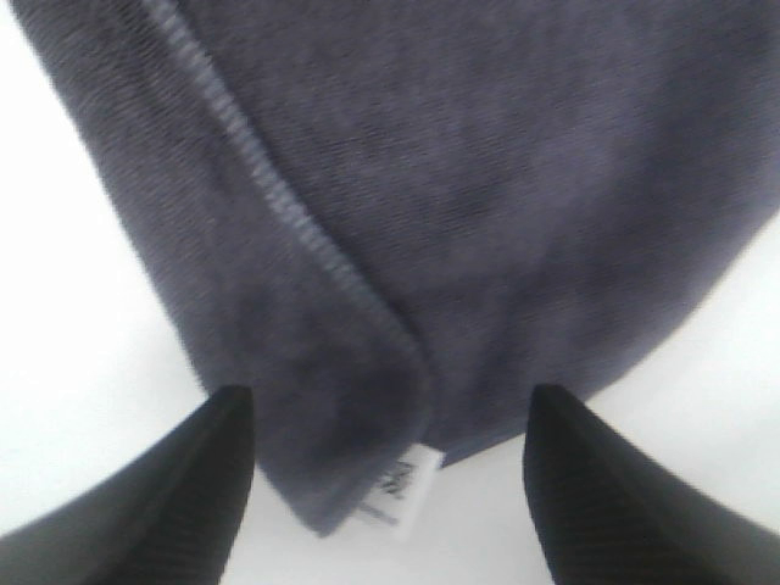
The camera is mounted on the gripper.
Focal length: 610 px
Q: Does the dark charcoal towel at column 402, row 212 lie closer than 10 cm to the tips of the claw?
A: Yes.
